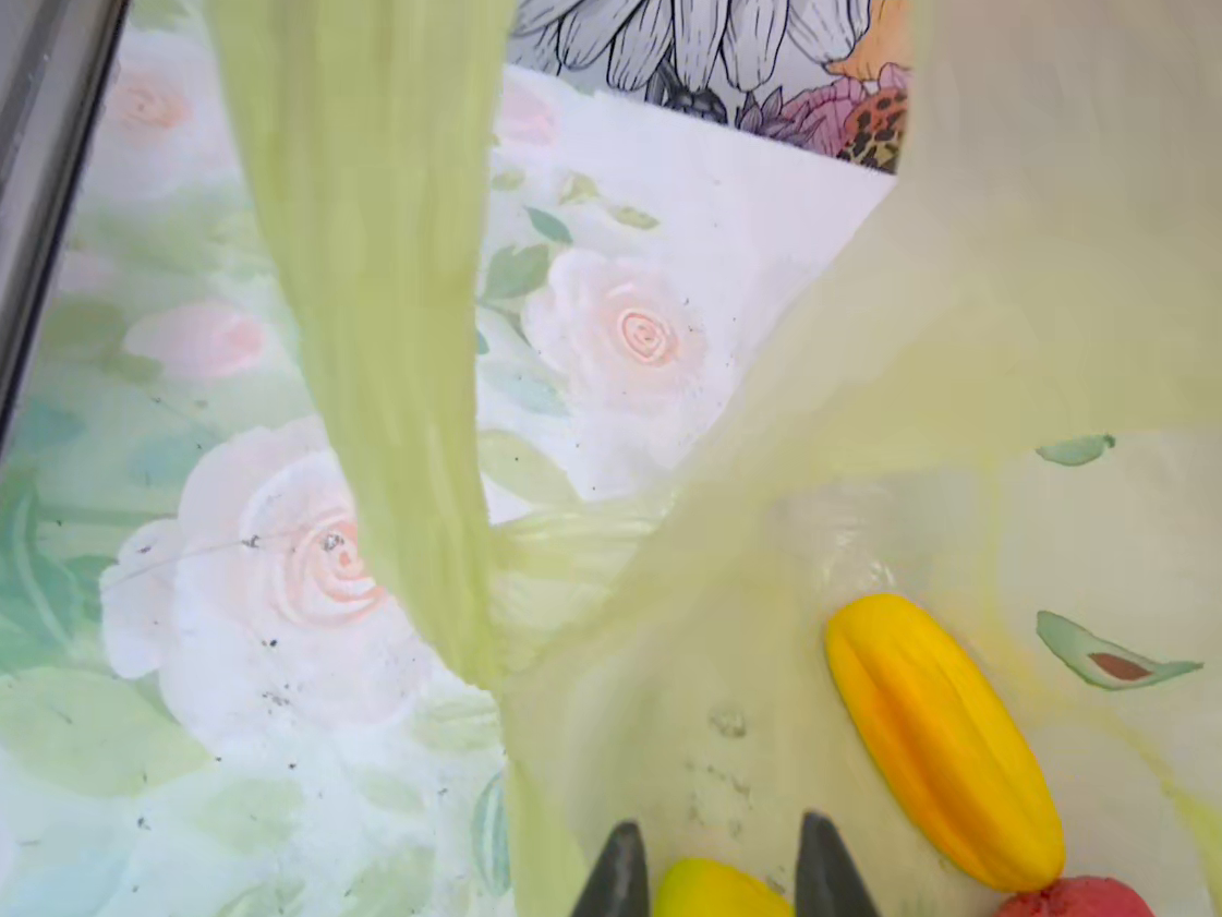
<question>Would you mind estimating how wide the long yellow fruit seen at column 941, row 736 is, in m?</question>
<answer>0.057 metres.</answer>
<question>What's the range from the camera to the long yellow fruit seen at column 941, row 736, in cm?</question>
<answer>29.8 centimetres.</answer>
